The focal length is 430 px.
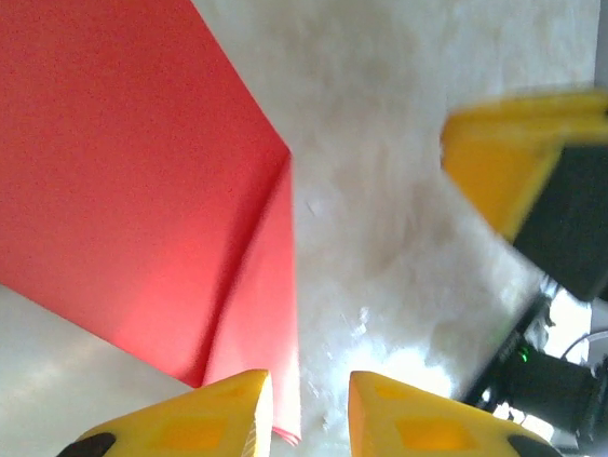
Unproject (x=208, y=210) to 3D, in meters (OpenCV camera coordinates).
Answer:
(-0.033, -0.006, 0.149)

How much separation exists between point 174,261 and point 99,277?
0.079 feet

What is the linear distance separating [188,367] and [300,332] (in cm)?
5.7

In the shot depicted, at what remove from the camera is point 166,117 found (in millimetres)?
133

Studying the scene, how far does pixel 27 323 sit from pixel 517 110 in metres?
0.19

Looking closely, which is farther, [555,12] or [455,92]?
[555,12]

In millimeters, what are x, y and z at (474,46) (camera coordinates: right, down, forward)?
(106, -113, 263)

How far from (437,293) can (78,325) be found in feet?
0.73

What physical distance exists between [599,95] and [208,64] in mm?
152

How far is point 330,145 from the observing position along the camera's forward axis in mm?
187

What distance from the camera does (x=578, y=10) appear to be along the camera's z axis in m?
0.39

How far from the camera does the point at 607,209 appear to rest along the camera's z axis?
0.12m

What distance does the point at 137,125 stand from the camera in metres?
0.13

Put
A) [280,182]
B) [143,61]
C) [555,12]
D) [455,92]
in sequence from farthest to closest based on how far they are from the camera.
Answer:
[555,12] > [455,92] > [280,182] > [143,61]

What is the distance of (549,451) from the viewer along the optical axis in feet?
0.20

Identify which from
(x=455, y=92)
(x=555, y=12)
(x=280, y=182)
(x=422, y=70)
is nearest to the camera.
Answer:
(x=280, y=182)

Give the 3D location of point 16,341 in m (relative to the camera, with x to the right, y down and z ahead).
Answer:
(-0.078, 0.031, 0.114)

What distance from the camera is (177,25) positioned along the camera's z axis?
131 mm

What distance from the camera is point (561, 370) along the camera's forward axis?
1.188 ft

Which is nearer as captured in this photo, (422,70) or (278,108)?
(278,108)

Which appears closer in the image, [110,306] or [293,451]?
[110,306]

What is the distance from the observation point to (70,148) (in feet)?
0.38

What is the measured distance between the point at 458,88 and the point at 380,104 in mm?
80
